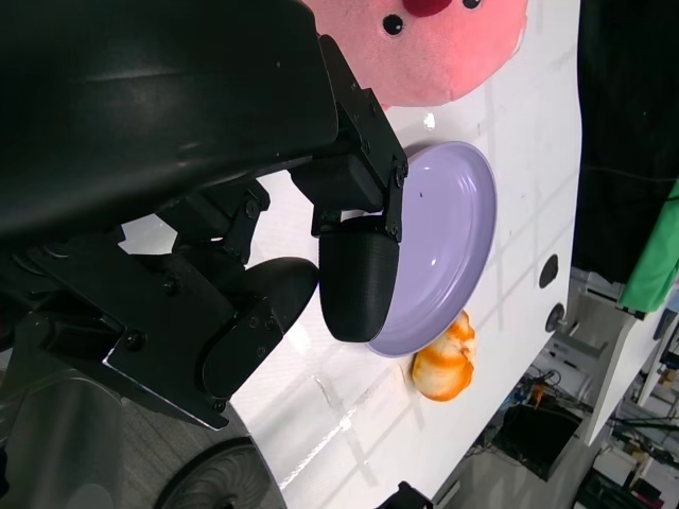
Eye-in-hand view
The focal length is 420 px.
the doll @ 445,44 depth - 214 millimetres
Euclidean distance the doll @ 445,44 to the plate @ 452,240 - 244 millimetres
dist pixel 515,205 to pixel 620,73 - 433 millimetres
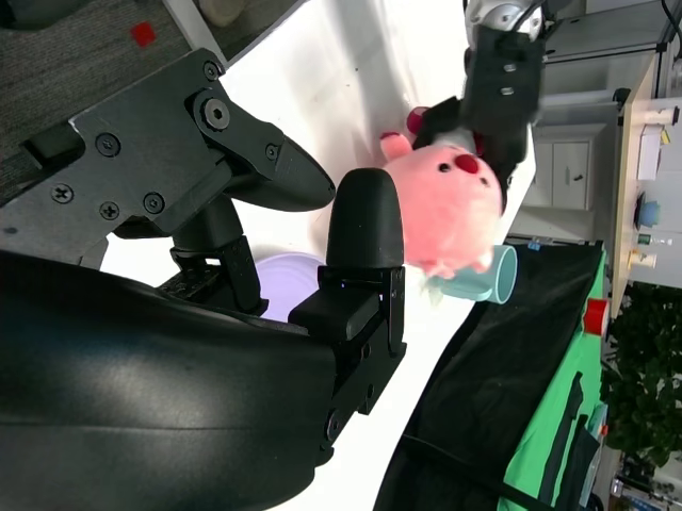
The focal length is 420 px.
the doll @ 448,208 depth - 342 millimetres
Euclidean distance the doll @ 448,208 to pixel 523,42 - 142 millimetres
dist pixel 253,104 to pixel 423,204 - 159 millimetres
